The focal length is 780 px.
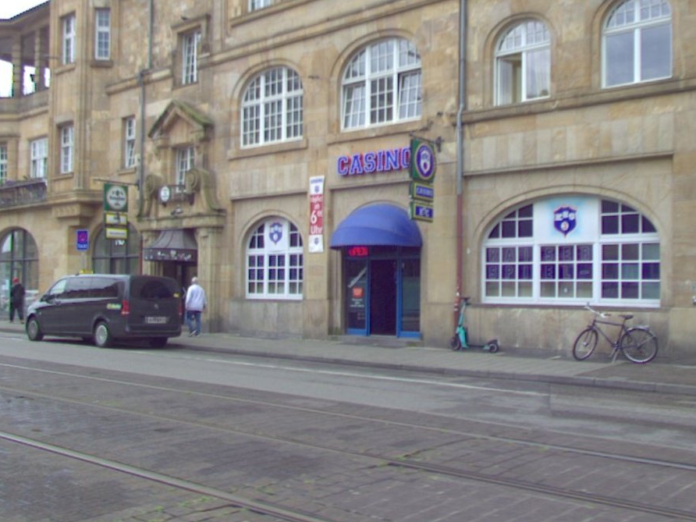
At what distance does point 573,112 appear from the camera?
16.7 meters

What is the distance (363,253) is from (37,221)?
16.0 meters

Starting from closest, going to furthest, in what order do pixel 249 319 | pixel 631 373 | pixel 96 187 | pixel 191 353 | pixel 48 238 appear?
pixel 631 373
pixel 191 353
pixel 249 319
pixel 96 187
pixel 48 238

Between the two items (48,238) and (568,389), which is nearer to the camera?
(568,389)

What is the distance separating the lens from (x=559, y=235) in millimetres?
17284

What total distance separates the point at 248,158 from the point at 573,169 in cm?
1018

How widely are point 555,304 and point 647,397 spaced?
5.29 m

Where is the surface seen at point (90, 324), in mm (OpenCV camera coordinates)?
(-6560, 1559, 19663)

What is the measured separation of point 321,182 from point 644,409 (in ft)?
41.2

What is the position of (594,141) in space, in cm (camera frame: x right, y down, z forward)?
(512, -243, 1643)

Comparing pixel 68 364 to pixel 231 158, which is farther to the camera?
pixel 231 158

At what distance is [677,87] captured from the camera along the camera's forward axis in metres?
15.3

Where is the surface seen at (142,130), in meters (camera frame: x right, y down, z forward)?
(-7.13, -4.38, 26.79)

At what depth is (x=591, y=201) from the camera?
55.3 ft

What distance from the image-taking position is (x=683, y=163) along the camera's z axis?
50.0 feet

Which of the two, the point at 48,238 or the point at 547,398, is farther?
the point at 48,238

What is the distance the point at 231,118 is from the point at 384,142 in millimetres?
6160

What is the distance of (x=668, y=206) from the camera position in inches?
614

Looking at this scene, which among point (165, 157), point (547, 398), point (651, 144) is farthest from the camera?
point (165, 157)

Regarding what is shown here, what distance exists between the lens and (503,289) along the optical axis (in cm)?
1834

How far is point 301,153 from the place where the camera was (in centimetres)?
2191

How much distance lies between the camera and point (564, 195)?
1722 cm

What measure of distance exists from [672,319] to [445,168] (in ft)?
20.3
